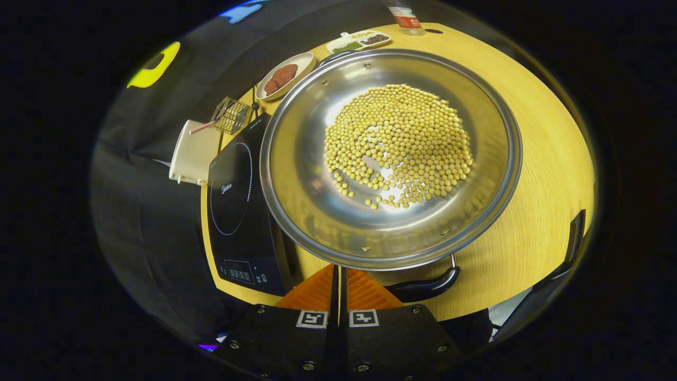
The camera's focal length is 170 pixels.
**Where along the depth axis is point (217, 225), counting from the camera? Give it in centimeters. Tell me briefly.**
Point (217, 225) has a depth from the camera of 29.4 centimeters.

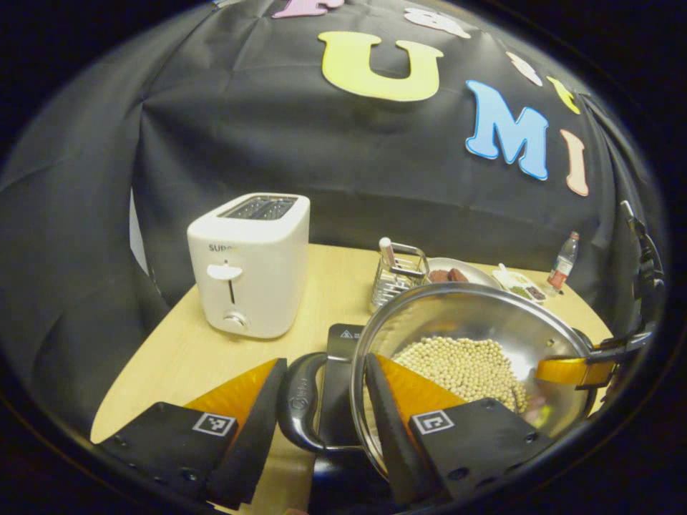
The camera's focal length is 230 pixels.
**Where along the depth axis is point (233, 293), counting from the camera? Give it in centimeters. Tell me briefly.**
Point (233, 293) has a depth from the camera of 24.3 centimeters.

